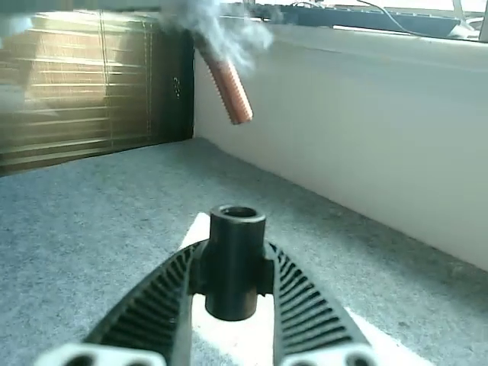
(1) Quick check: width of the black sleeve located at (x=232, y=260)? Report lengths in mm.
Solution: It measures about 21 mm.
